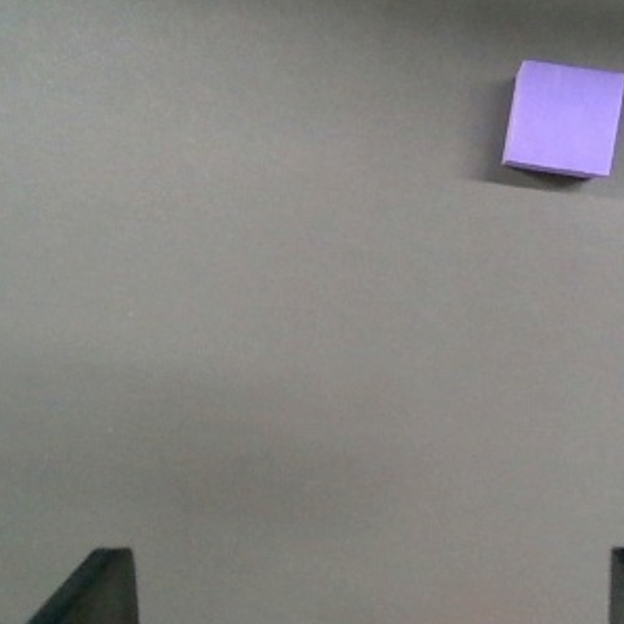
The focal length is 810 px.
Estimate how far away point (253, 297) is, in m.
0.559
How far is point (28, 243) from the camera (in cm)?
56.5
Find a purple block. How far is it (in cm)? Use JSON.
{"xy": [564, 105], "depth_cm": 47.7}
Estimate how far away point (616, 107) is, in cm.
47.3
